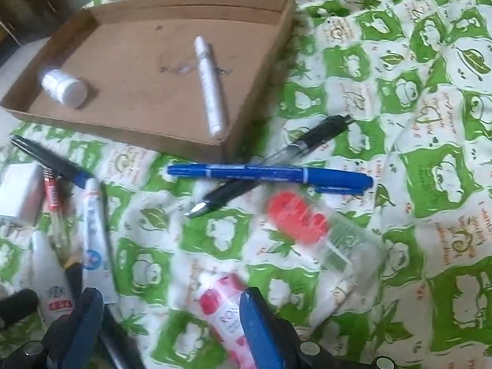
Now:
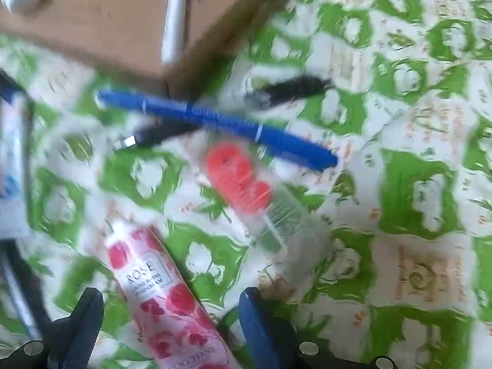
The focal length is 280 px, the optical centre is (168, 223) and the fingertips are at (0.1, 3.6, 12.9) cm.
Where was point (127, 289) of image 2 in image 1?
[222, 330]
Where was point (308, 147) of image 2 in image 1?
[346, 176]
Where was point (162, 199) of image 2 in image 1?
[238, 248]
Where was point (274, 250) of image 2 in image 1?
[341, 268]
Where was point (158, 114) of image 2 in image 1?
[220, 179]
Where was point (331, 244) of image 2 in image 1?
[384, 247]
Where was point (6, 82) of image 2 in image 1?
[72, 167]
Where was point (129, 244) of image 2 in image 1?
[219, 289]
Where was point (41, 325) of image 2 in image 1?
out of view
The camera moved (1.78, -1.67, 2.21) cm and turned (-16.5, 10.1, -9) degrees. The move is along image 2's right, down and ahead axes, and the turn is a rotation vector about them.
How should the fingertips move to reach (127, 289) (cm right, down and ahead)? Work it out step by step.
Same point in image 1: (222, 330)
Lens distortion: too large to triangulate
Depth ≈ 14.0 cm
Right of the camera = (x - centre x) * depth / focal length = (127 - 168) * 14.0 / 280 = -2.0 cm
Down from the camera = (y - centre y) * depth / focal length = (289 - 223) * 14.0 / 280 = 3.3 cm
From the fingertips = (right, down, depth) - fingertips = (-2.0, 3.3, 14.0) - (0.1, 3.6, 12.9) = (-2.1, -0.3, 1.1) cm
Is that point where the fingertips would close? maybe
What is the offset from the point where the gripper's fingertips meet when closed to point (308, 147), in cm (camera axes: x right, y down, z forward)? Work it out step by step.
Same point in image 1: (346, 176)
Lens distortion: too large to triangulate
Depth ≈ 13.3 cm
Right of the camera ≈ 7.5 cm
Down from the camera ≈ -4.1 cm
From the fingertips = (right, down, depth) - fingertips = (7.5, -4.1, 13.3) - (0.1, 3.6, 12.9) = (7.4, -7.7, 0.4) cm
Is that point where the fingertips would close? no
